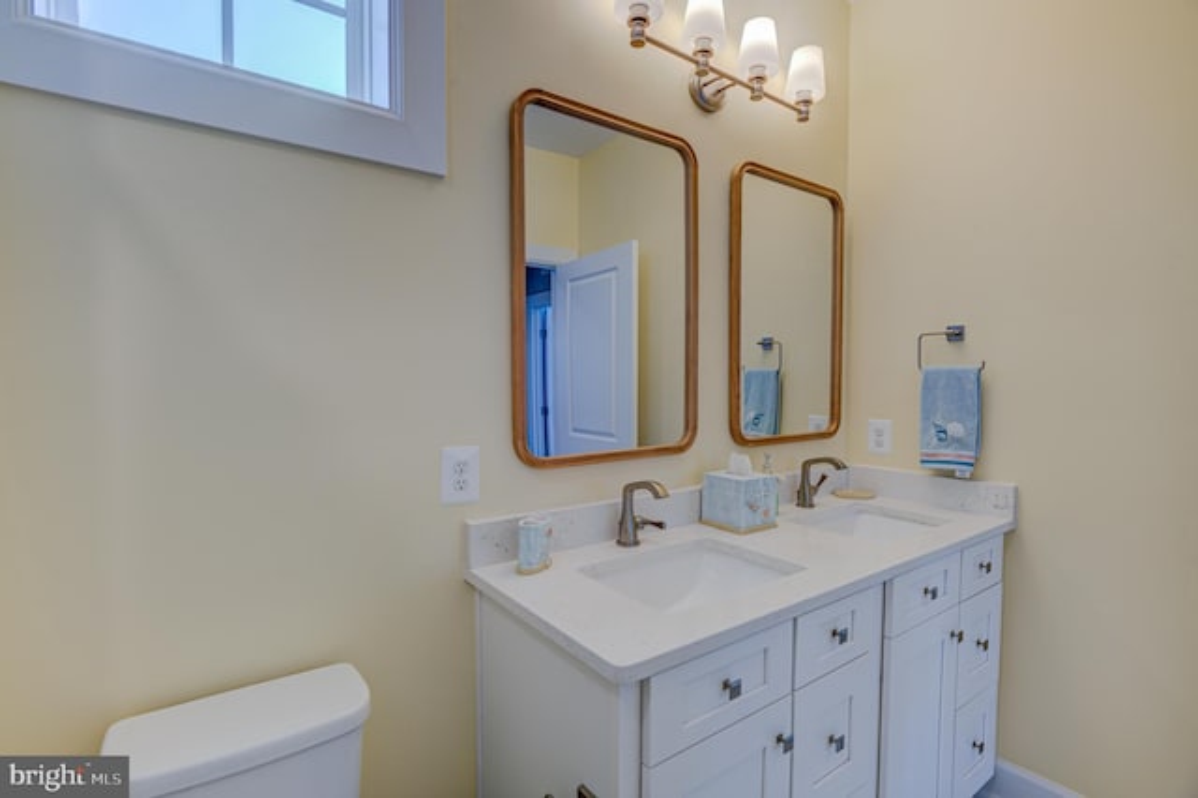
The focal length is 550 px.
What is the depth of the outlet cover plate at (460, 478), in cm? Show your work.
Edges: (460, 446), (460, 503)
Actual size ≈ 12.6 cm
Size in pixels = 503 − 446 = 57 px
Distance from the camera = focal length × actual size / size in pixels = 550 × 12.6 / 57 = 121.6 cm
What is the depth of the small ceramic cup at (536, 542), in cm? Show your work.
Edges: (534, 517), (533, 574)
Actual size ≈ 12.3 cm
Size in pixels = √((534 − 533)² + (574 − 517)²) = 57 px
Distance from the camera = focal length × actual size / size in pixels = 550 × 12.3 / 57 = 118.7 cm
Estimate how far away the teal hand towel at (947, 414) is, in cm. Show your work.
Edges: (959, 365), (957, 475)
Actual size ≈ 33.7 cm
Size in pixels = √((959 − 957)² + (475 − 365)²) = 110 px
Distance from the camera = focal length × actual size / size in pixels = 550 × 33.7 / 110 = 168.5 cm
